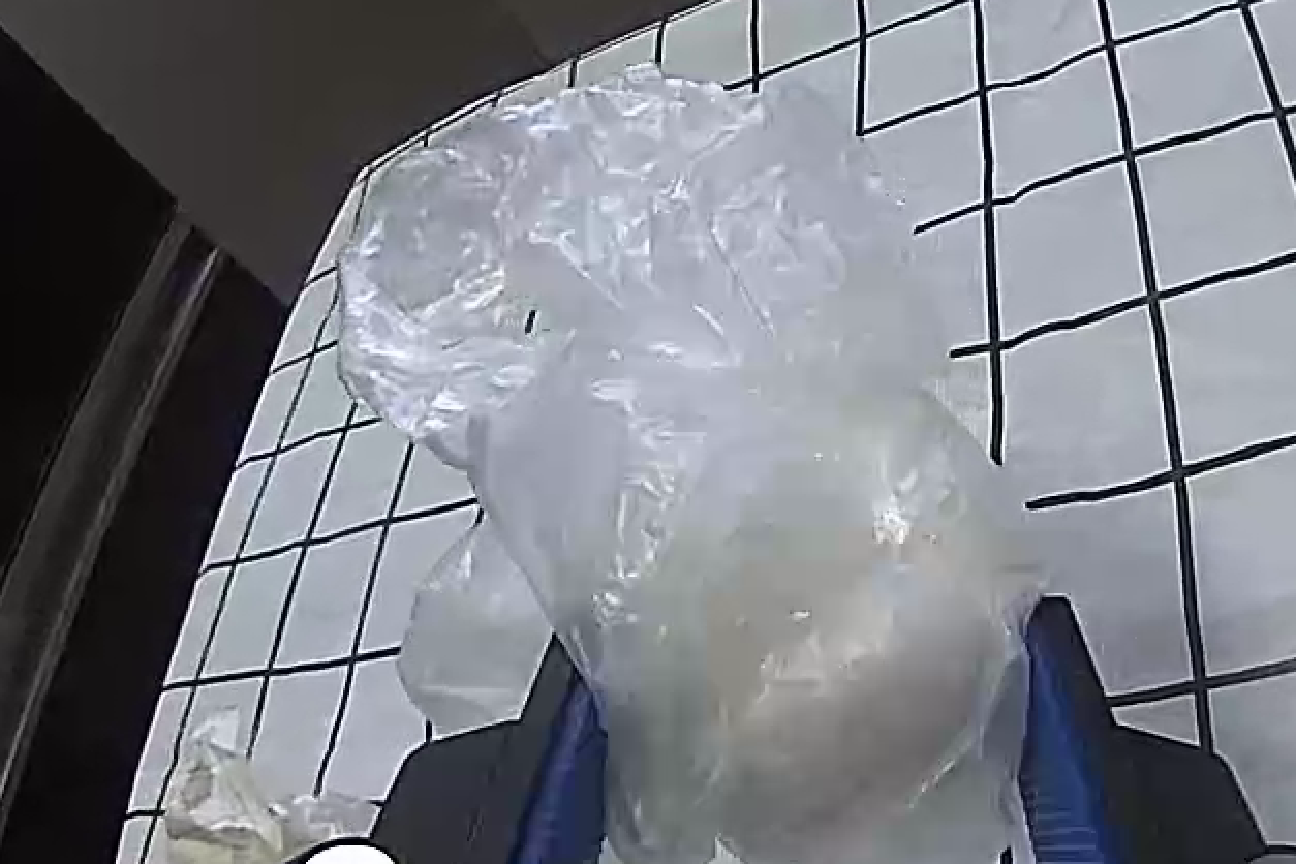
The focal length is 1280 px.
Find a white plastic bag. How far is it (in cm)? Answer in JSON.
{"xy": [858, 689], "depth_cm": 10.4}
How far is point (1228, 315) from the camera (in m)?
0.26
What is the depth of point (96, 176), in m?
0.75
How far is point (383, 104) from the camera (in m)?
1.05
